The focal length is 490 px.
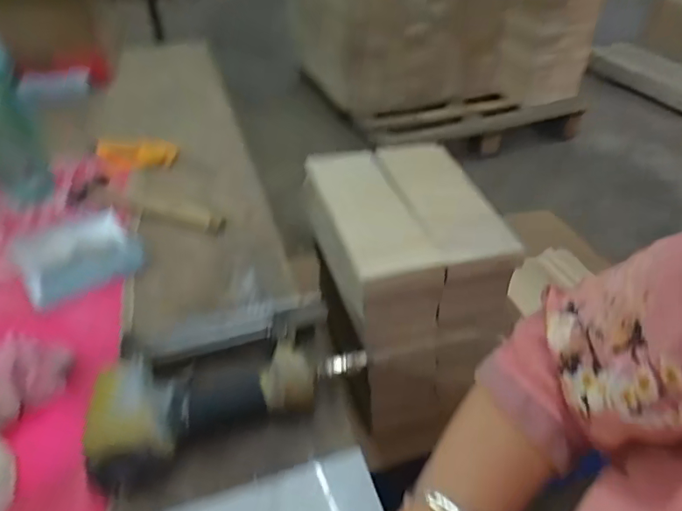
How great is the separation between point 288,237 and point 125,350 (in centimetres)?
86.5

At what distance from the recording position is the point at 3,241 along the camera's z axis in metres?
0.712

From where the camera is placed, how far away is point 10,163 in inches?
29.29

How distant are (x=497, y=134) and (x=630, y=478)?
2.098 meters

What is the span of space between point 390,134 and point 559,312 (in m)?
1.927

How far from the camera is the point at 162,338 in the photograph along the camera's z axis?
52.6 centimetres

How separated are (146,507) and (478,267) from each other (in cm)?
40.6

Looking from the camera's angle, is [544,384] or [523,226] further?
[523,226]

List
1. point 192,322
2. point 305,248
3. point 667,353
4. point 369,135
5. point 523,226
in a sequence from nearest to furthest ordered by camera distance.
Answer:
point 667,353 → point 192,322 → point 523,226 → point 305,248 → point 369,135

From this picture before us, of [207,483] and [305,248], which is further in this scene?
[305,248]

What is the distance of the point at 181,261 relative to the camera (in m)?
0.665

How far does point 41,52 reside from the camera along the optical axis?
107.4cm

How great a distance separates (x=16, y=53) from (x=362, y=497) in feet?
3.683

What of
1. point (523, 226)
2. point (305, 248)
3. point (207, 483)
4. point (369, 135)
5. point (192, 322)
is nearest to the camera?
point (207, 483)

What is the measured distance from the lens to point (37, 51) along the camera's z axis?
106.8cm

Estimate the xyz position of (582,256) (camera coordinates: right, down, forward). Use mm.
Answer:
(618, 3, 1200)

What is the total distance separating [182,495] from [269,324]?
0.175 m

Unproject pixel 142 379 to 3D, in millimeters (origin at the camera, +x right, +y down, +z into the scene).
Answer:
(-184, 116, 474)

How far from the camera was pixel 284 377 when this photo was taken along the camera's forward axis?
0.465 metres

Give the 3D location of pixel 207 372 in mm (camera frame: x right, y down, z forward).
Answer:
(-131, 116, 496)

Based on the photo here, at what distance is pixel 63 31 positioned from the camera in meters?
1.076

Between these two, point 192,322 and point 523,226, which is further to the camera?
point 523,226

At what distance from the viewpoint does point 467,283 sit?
23.28 inches
